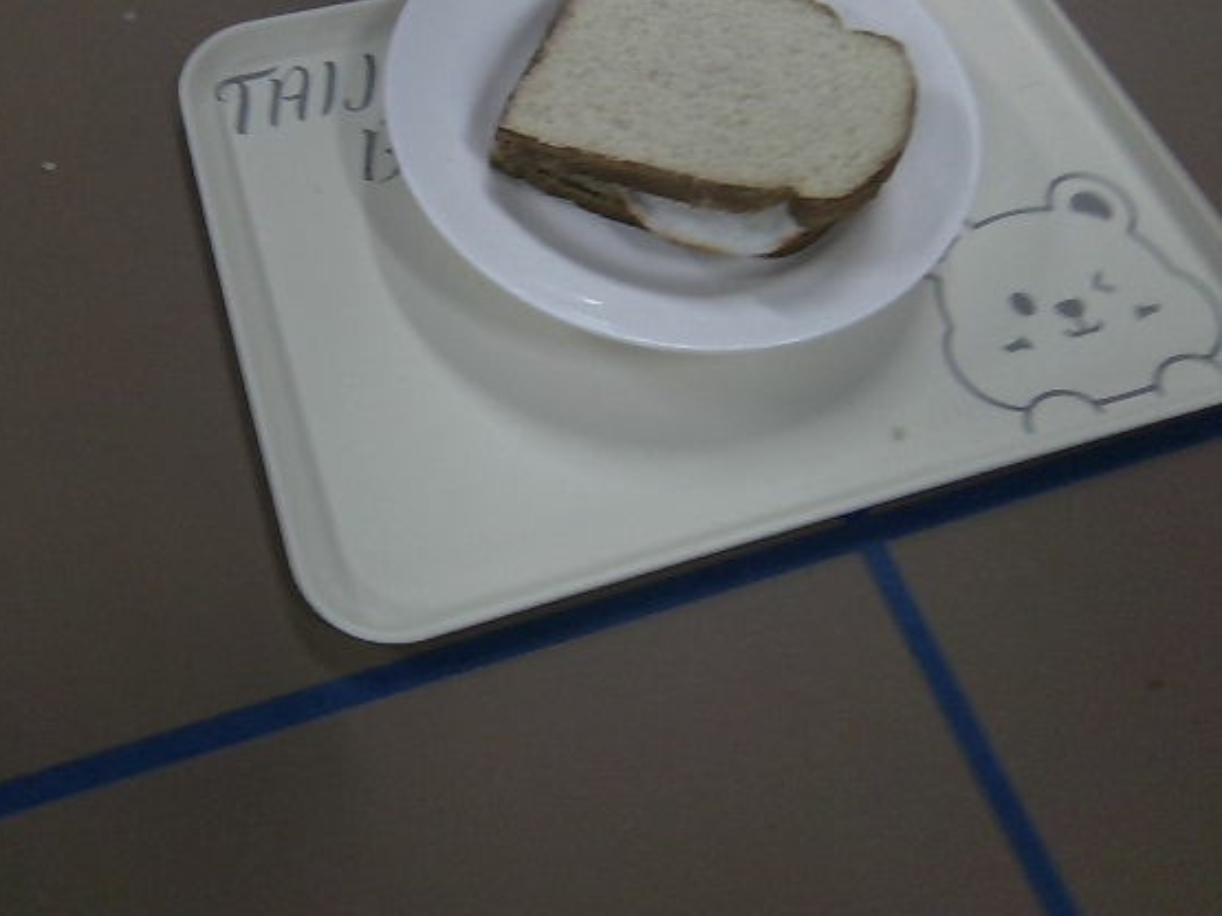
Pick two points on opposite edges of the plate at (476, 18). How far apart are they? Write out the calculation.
Physical size ≈ 22.3 cm
Edges: (388, 121), (976, 121)
Apparent size = 976 − 388 = 588 px
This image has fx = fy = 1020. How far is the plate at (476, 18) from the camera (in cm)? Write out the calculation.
Distance from the camera = focal length × physical size ÷ apparent size = 1020 × 22.3 ÷ 588 = 38.7 cm
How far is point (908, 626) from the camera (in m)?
0.333
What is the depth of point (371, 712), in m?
0.328
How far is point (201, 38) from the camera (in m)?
0.446
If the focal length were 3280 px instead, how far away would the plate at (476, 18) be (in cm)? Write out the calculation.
Distance from the camera = focal length × physical size ÷ apparent size = 3280 × 22.3 ÷ 588 = 124.4 cm
